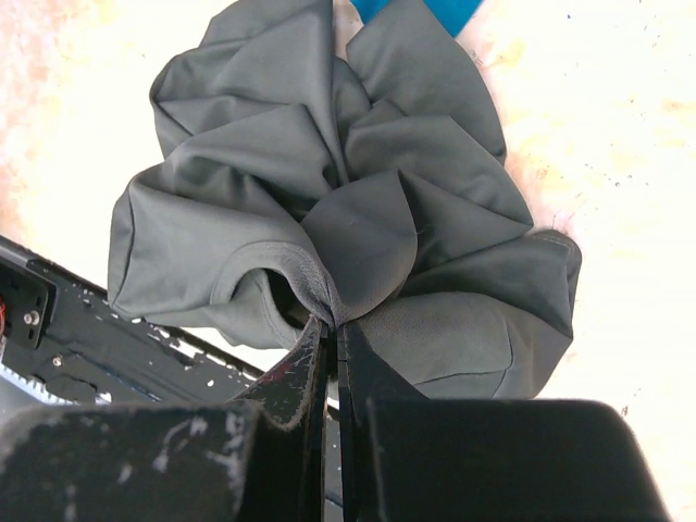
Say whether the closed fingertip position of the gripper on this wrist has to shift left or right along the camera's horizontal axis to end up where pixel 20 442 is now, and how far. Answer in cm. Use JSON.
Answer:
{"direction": "left", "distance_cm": 2.1}

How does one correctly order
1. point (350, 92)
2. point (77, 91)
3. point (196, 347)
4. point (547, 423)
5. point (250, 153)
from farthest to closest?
point (77, 91), point (196, 347), point (350, 92), point (250, 153), point (547, 423)

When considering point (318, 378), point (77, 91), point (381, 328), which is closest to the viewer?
point (318, 378)

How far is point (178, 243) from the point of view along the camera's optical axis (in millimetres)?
213

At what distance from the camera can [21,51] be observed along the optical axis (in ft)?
1.363

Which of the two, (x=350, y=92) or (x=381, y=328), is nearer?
(x=381, y=328)

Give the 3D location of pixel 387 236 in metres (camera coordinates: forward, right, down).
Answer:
(0.203, 0.019, -0.013)

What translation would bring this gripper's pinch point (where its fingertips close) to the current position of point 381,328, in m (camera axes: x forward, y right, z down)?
(0.031, 0.018, 0.007)

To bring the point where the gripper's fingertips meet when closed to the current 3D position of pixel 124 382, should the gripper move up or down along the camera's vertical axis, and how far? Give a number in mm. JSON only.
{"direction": "down", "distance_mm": 88}

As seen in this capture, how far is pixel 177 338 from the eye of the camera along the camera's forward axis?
37.0cm

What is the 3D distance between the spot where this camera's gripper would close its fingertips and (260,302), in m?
0.062

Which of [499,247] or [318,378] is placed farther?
[499,247]

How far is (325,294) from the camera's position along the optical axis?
0.141 m

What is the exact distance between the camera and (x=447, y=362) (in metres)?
0.199

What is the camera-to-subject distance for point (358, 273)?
184 millimetres

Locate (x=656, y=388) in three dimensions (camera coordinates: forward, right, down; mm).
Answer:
(259, 189, 76)

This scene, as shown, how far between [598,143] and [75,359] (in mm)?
471

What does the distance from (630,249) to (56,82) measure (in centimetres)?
50.3

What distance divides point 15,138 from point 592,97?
1.682 ft

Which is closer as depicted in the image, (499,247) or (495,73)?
(499,247)

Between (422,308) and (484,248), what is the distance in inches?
3.46

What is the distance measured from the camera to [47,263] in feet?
1.373

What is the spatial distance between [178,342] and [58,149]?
225 millimetres

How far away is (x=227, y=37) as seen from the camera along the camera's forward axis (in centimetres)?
30.7

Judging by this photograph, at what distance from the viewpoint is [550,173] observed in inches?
10.69

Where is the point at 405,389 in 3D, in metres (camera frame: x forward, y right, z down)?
(0.083, 0.011, 0.024)

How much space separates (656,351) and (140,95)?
438 millimetres
